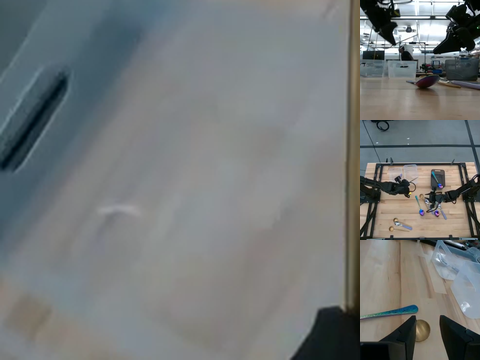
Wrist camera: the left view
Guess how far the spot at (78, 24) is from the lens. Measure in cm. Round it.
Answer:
32cm
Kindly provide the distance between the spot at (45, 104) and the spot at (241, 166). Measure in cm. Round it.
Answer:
10cm
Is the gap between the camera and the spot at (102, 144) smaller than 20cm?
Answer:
no
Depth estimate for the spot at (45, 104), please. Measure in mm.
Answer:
332mm
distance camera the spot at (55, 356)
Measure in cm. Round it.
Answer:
32cm
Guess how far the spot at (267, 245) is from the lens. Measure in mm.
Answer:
282mm
